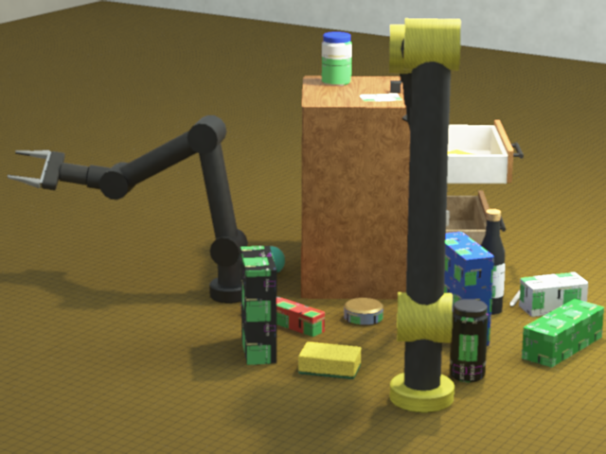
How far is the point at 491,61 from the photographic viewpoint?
574.6 centimetres

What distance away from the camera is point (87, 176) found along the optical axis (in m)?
3.37

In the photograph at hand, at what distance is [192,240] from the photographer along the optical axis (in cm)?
373.8

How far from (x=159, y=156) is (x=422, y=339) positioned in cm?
83.7

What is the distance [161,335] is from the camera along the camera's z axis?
3.16 meters

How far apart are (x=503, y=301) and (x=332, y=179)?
0.48m

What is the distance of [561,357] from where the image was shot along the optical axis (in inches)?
119.20

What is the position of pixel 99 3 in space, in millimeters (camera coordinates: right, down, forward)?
(-949, -1046, 6919)

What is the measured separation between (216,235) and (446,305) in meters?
0.73

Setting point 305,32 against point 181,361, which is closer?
point 181,361

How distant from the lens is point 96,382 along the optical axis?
2.93 metres

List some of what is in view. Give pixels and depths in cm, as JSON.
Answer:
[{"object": "jar", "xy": [336, 59], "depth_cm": 337.9}, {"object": "can", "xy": [364, 311], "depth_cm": 319.9}]

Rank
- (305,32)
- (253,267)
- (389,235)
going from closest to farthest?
1. (253,267)
2. (389,235)
3. (305,32)

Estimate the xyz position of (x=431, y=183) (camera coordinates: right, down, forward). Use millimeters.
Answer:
(237, -80, 2736)

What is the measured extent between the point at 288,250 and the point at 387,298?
401mm

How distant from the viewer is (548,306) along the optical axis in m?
3.27

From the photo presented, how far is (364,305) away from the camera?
322.8 centimetres
